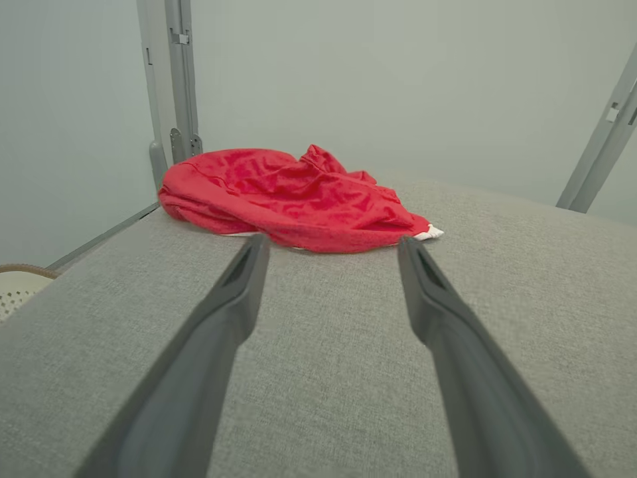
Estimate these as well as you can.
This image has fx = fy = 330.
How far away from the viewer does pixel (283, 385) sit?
20.6 cm
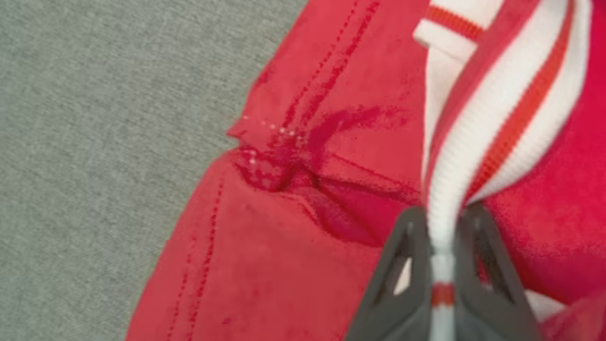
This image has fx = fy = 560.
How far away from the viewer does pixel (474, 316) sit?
7.3 cm
